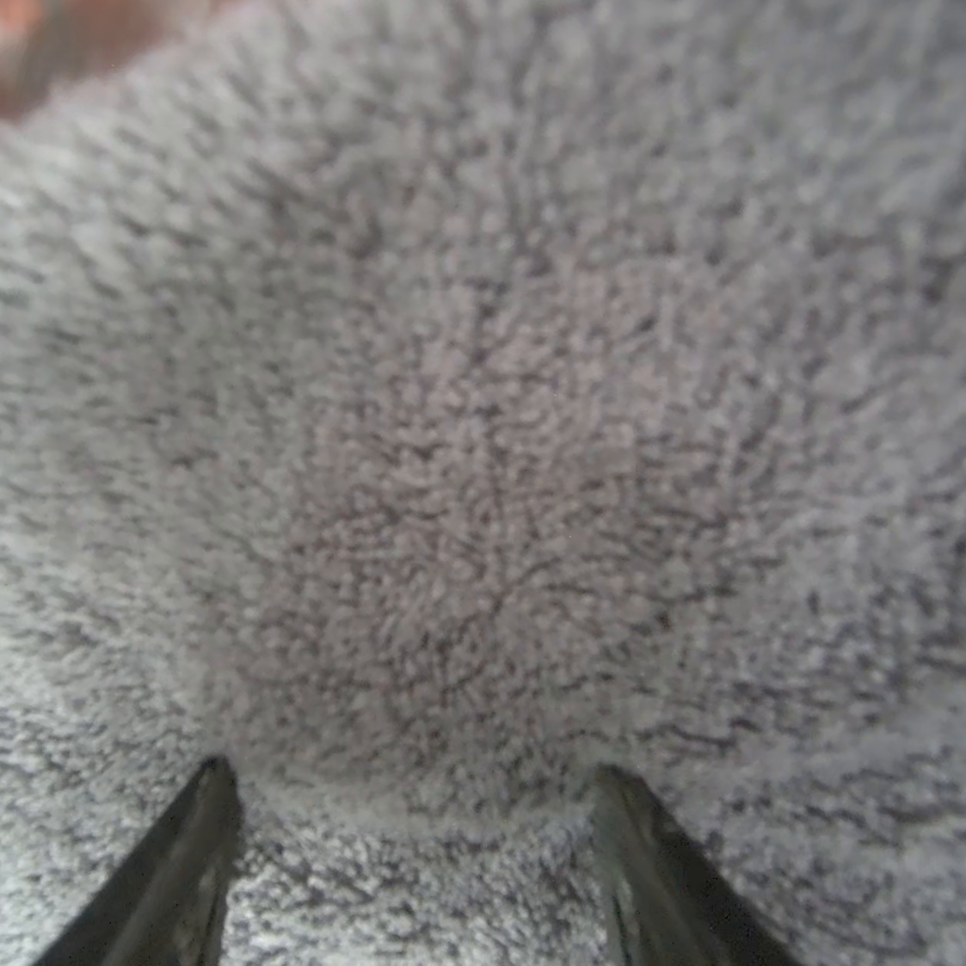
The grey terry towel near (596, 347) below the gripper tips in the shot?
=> No.
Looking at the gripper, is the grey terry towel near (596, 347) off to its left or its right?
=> Right, I think.
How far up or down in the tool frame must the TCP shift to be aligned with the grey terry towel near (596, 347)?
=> It's 6.6 cm up.
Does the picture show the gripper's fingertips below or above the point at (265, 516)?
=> The gripper's fingertips appear below the point at (265, 516) in the picture.
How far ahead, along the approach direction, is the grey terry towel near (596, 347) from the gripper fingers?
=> It's 0.8 cm.
